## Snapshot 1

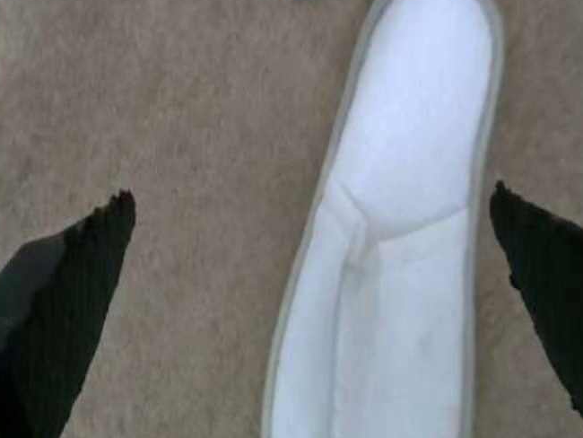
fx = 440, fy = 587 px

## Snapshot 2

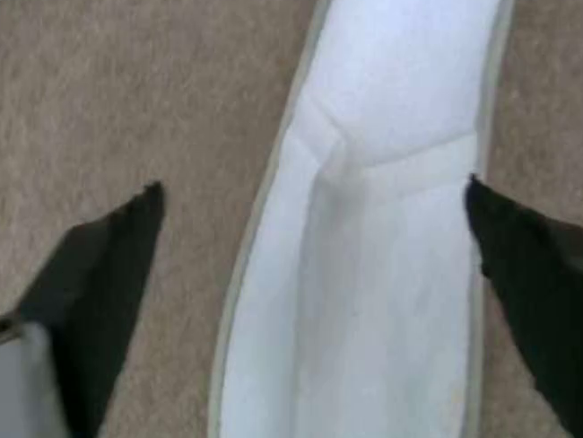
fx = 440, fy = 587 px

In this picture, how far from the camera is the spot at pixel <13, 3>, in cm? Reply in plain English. I'd estimate 28.4 cm.
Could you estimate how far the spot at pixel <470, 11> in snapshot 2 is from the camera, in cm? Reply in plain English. Approximately 20.7 cm.
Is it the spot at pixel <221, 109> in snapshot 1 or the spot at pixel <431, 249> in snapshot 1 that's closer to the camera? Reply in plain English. Going with the spot at pixel <431, 249> in snapshot 1.
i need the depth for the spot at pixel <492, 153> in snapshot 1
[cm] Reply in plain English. I'd estimate 26.5 cm.
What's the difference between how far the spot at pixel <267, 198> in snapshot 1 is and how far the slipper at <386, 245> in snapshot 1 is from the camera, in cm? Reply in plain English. Around 4.8 cm, I think.
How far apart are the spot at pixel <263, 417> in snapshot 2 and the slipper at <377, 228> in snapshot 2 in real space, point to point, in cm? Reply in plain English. It comes to 7.9 cm.
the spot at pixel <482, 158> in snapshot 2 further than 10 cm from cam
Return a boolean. True
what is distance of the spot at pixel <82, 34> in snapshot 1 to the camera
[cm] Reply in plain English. The camera is 36.7 cm from the spot at pixel <82, 34> in snapshot 1.
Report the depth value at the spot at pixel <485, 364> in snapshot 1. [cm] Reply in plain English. I'd estimate 24.7 cm.
